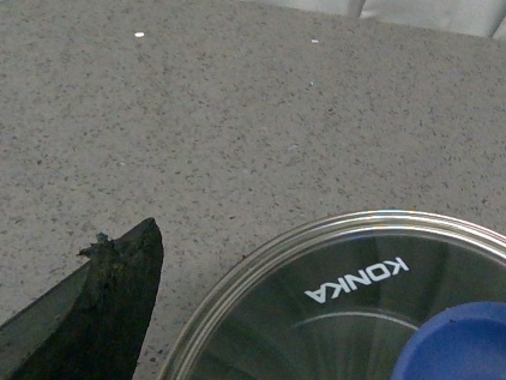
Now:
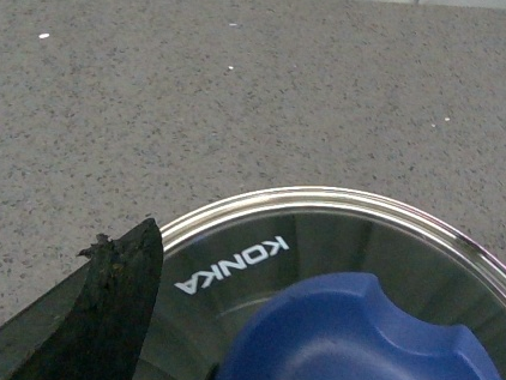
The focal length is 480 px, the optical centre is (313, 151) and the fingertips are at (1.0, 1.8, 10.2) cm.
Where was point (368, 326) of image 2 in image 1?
out of view
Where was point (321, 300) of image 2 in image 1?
[474, 326]
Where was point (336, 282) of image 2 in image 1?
[488, 310]
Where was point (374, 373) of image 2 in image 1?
out of view
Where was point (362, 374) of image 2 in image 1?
out of view
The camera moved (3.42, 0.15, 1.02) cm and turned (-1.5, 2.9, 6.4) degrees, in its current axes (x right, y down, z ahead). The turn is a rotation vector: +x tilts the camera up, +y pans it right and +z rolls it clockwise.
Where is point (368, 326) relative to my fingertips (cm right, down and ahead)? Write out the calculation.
Match in image 1: out of view, so can't triangulate
Estimated depth ≈ 10.3 cm
Right of the camera = (x − centre x) × depth / focal length = (368 − 313) × 10.3 / 480 = 1.2 cm
Down from the camera = (y − centre y) × depth / focal length = (326 − 151) × 10.3 / 480 = 3.8 cm
From the fingertips = (right, down, depth) − fingertips = (1.2, 3.8, 10.3) − (1.0, 1.8, 10.2) = (0.2, 2.0, 0.1) cm
Between the fingers? maybe
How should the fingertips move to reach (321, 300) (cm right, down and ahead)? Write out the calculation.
Match in image 1: (474, 326)
Lens distortion: small
Without the rotation = (474, 326) rotated by (1.5, -2.9, -6.4) degrees = (463, 292)
Parallax in x = 463 − 321 = 142 px
Pixels from centre = 463 − 313 = 150 px
Depth = (focal length × move right − pixels from centre × move ahead) / parallax = (480 × 3.42 − 150 × 1.02) / 142 = (1641.6 − 153) / 142 = 1488.6 / 142 = 10.5 cm
Right of the camera = (x − centre x) × depth / focal length = (321 − 313) × 10.5 / 480 = 0.2 cm
Down from the camera = (y − centre y) × depth / focal length = (300 − 151) × 10.5 / 480 = 3.3 cm
From the fingertips = (right, down, depth) − fingertips = (0.2, 3.3, 10.5) − (1.0, 1.8, 10.2) = (-0.8, 1.5, 0.3) cm
Between the fingers? maybe
